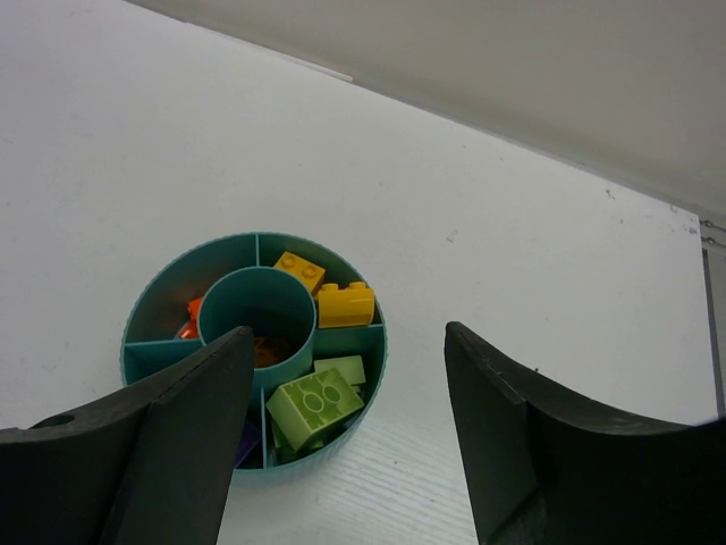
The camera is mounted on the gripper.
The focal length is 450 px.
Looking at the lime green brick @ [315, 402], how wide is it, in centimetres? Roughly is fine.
3

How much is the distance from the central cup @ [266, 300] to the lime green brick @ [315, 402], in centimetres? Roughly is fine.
7

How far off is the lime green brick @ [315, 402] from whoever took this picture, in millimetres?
250

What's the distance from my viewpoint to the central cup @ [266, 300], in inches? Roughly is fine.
11

